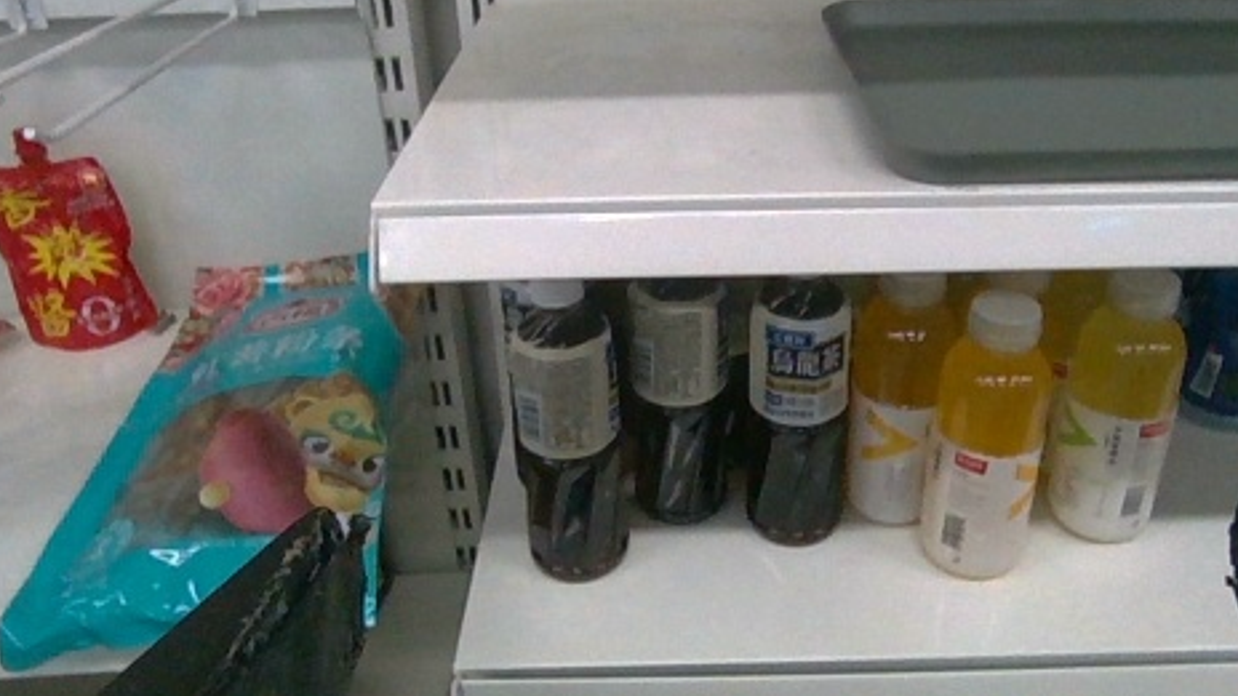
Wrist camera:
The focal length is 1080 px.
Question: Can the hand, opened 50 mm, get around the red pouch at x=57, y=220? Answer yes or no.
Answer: No

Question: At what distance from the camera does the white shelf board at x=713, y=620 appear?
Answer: It's 659 mm away.

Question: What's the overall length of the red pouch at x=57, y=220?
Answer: I'd put the red pouch at x=57, y=220 at 173 mm.

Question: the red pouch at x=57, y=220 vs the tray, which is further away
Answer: The red pouch is further away.

